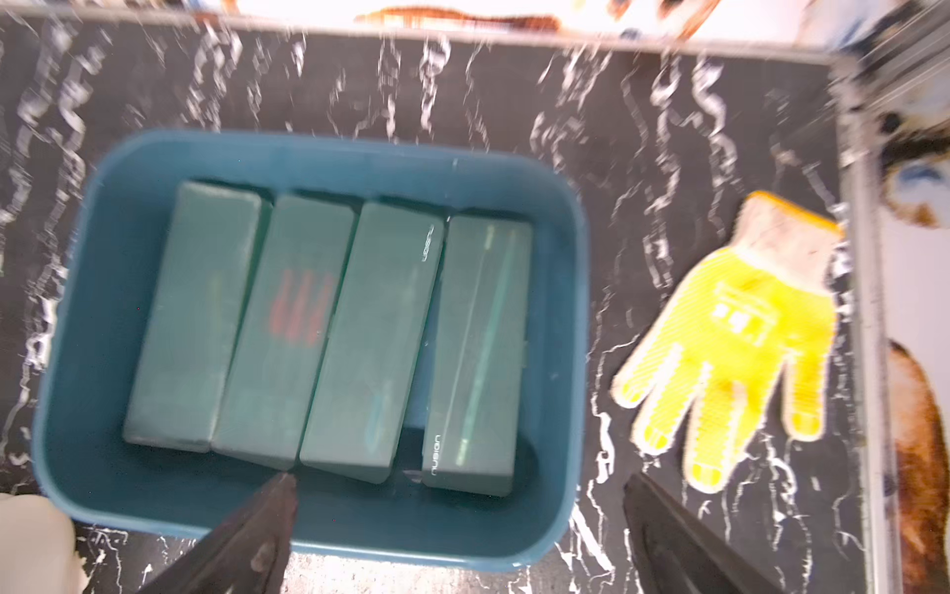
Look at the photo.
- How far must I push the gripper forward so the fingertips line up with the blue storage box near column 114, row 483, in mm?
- 84 millimetres forward.
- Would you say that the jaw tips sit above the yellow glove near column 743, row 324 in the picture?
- No.
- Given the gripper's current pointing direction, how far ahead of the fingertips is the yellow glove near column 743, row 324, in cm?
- Still 17.7 centimetres.
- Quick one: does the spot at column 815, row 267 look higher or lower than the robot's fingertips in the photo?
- In the photo, the spot at column 815, row 267 appears higher than the robot's fingertips.
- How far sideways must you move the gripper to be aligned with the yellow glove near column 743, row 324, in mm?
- Best guess: 233 millimetres right.
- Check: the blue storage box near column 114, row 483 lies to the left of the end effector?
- Yes.
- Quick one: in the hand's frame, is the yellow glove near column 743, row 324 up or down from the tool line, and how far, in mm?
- It's 52 millimetres down.
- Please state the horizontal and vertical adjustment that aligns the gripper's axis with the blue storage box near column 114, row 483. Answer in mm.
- You'd move 235 millimetres left and 115 millimetres down.
